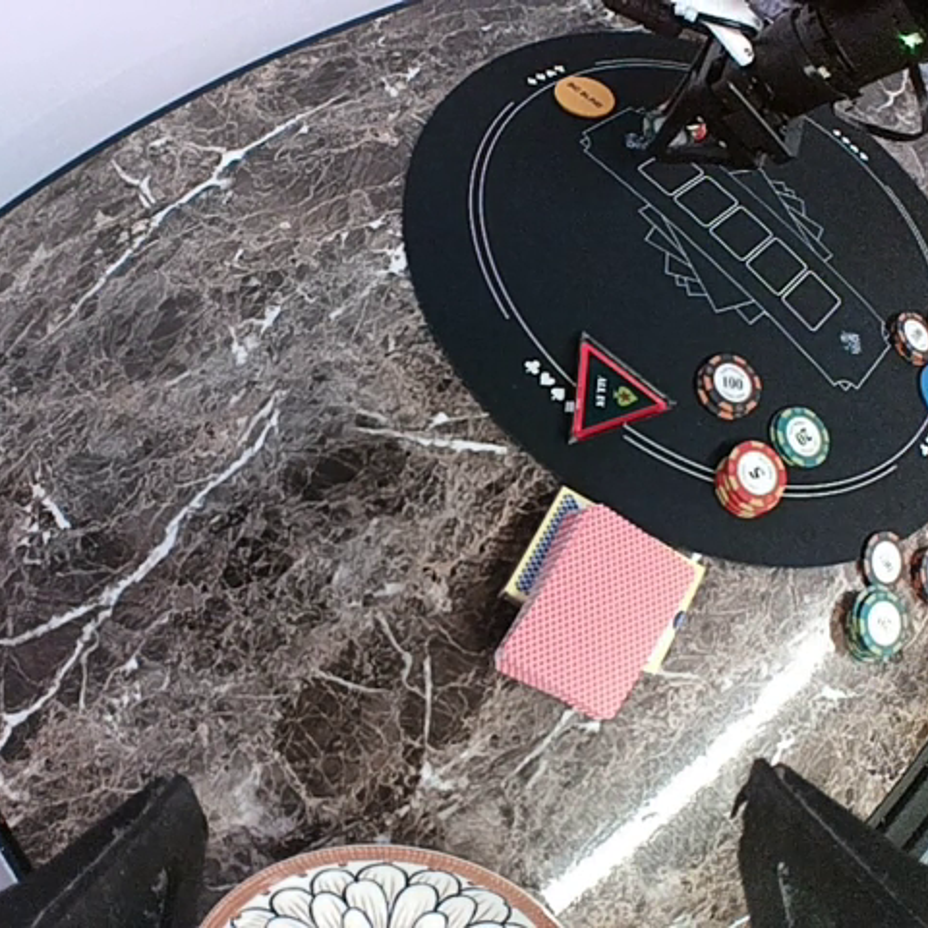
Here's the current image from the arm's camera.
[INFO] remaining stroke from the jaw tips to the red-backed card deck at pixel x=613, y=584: 0.20 metres
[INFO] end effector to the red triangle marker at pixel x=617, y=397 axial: 0.30 metres
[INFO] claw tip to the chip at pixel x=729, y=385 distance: 0.35 metres
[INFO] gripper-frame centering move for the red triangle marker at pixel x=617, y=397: 0.09 metres right and 0.03 metres down
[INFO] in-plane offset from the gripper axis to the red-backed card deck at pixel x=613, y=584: 0.07 metres right and 0.09 metres down
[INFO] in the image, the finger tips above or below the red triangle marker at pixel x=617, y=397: below
